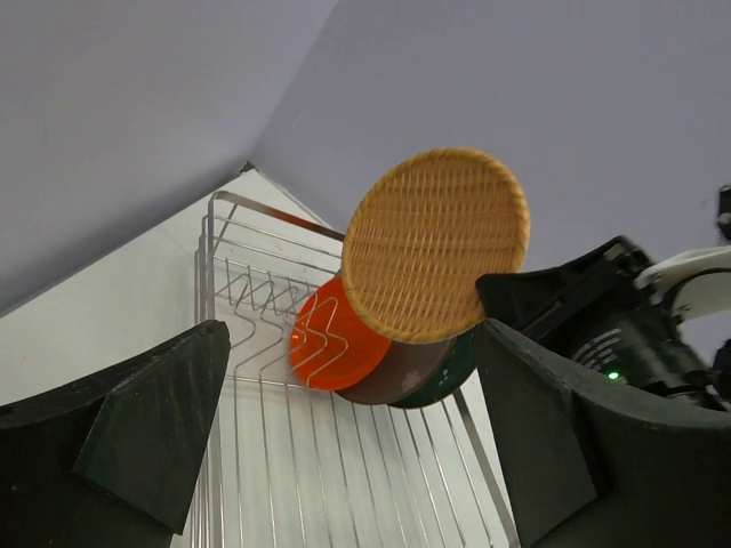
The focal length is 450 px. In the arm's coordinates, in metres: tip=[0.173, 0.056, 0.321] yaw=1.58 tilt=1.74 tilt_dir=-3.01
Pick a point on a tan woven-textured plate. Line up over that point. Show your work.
Tan woven-textured plate: pixel (446, 219)
Spot straight below the gripper: below the image
Gap right in the image ~ 0.115 m
Gap up in the image ~ 0.229 m
Image right, in the arm's axes = (cos(yaw), sin(yaw)) = (cos(1.58), sin(1.58)) = (-0.009, 1.000)
Image up, in the arm's axes = (-sin(yaw), cos(yaw)) = (-1.000, -0.009)
Move = gap right * image right + gap up * image up = 0.115 * (-0.009, 1.000) + 0.229 * (-1.000, -0.009) = (-0.230, 0.113) m
New position = tip + move = (0.173, 0.056) + (-0.230, 0.113) = (-0.057, 0.169) m
Distance to move = sqrt((-0.230)**2 + 0.113**2) = 0.256 m
Lined up before moving (within 0.02 m)? 0.256 >= 0.02, so no
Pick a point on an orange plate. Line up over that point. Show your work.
Orange plate: pixel (328, 362)
Spot straight below the gripper: below the image
Gap right in the image ~ 0.132 m
Gap up in the image ~ 0.230 m
Image right, in the arm's axes = (cos(yaw), sin(yaw)) = (cos(1.58), sin(1.58)) = (-0.009, 1.000)
Image up, in the arm's axes = (-sin(yaw), cos(yaw)) = (-1.000, -0.009)
Move = gap right * image right + gap up * image up = 0.132 * (-0.009, 1.000) + 0.230 * (-1.000, -0.009) = (-0.231, 0.130) m
New position = tip + move = (0.173, 0.056) + (-0.231, 0.130) = (-0.058, 0.186) m
Distance to move = sqrt((-0.231)**2 + 0.130**2) = 0.265 m
Lined up before moving (within 0.02 m)? 0.265 >= 0.02, so no
